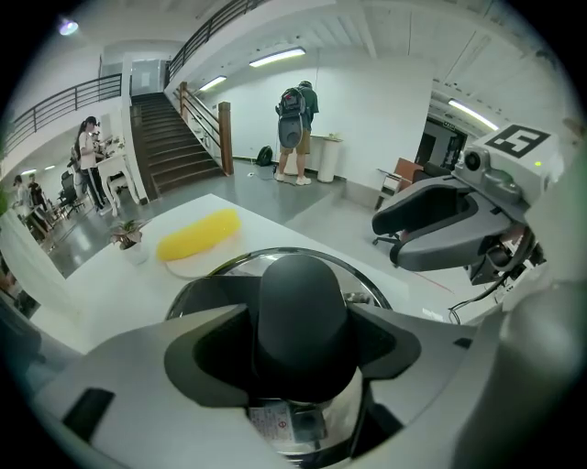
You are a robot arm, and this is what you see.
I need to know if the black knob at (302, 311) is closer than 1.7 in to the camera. no
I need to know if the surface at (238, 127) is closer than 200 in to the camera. yes
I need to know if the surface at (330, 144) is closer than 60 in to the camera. no
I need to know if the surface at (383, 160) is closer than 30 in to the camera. no
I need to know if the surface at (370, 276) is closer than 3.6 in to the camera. no
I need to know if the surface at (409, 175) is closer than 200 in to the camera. yes
